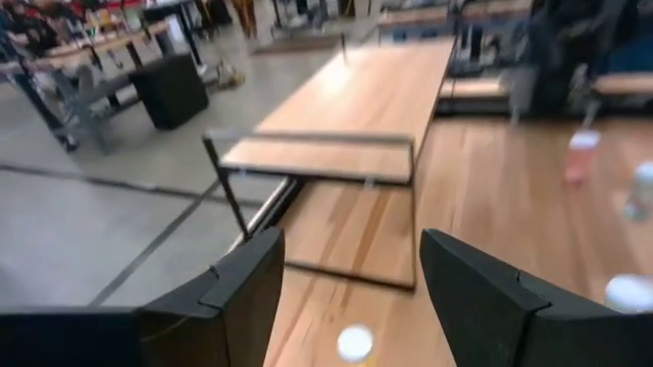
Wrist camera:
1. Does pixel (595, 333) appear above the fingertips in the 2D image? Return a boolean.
False
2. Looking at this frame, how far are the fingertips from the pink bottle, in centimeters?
Approx. 43.0 cm
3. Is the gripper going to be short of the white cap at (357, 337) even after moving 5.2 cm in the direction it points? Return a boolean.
True
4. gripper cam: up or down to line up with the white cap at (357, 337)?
Down
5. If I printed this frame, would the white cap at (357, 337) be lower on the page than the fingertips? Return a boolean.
True
